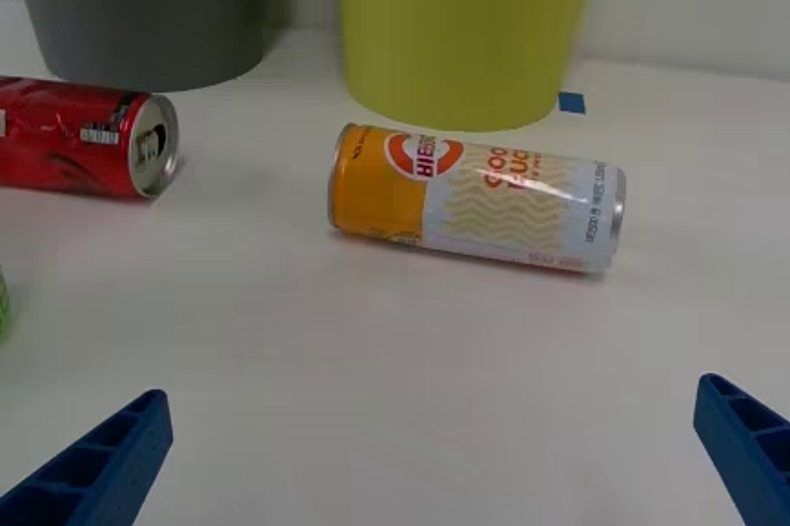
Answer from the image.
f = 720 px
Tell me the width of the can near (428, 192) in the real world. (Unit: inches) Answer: 2.0 inches
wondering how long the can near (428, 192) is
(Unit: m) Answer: 0.131 meters
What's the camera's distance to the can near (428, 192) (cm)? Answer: 32.2 centimeters
